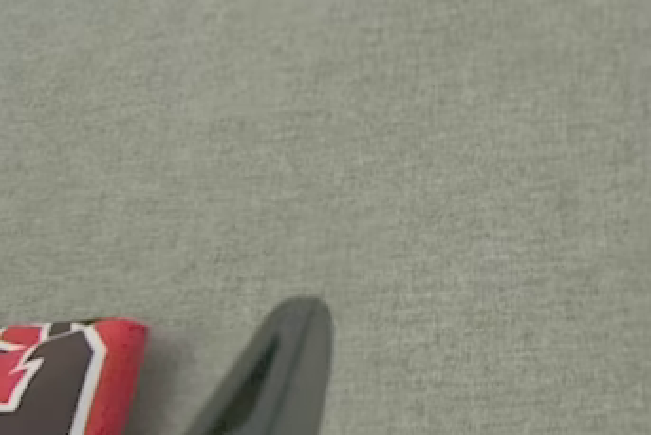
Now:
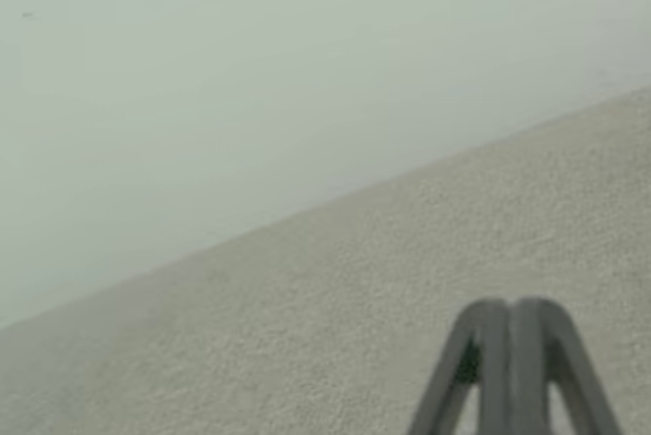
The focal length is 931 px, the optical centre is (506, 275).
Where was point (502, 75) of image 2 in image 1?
out of view
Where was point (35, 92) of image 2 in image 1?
out of view
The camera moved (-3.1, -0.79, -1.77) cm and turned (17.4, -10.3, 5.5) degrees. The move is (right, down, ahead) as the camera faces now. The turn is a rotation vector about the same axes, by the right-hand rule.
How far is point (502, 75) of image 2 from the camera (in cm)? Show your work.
Same point in image 1: out of view, so can't triangulate
Estimated depth ≈ 67.6 cm
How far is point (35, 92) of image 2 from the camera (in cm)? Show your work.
Same point in image 1: out of view, so can't triangulate
Estimated depth ≈ 74.1 cm
